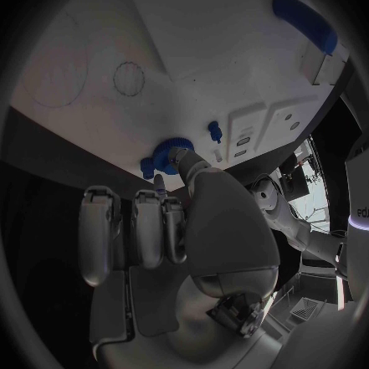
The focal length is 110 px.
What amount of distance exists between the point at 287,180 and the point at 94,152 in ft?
6.28

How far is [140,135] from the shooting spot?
0.11 m

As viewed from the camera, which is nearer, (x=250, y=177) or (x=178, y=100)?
(x=178, y=100)

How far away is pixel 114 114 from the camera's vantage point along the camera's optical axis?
8.1 centimetres

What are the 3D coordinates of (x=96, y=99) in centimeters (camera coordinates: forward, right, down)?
(6.3, -6.9, -5.4)

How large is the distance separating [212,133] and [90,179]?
203mm

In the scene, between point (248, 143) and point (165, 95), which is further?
point (248, 143)

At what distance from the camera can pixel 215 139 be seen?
0.421ft

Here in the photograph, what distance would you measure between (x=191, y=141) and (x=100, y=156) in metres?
0.12

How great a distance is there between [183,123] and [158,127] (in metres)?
0.03

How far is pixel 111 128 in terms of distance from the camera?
0.09m

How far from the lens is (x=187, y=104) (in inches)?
3.82

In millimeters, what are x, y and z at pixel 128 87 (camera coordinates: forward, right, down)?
(67, -42, -59)

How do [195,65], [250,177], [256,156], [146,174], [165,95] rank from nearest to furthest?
[195,65] → [165,95] → [146,174] → [256,156] → [250,177]

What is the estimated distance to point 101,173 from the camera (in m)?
0.15

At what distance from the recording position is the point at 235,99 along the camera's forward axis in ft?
0.33

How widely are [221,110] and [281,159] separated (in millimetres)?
431

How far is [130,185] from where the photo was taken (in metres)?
0.22

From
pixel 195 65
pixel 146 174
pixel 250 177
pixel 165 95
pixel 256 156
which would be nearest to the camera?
pixel 195 65

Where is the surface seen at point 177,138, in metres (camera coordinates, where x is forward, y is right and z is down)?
(0.135, -0.009, -0.046)

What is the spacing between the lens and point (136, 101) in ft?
0.26

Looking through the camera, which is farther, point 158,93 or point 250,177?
point 250,177

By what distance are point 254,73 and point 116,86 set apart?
11.8cm
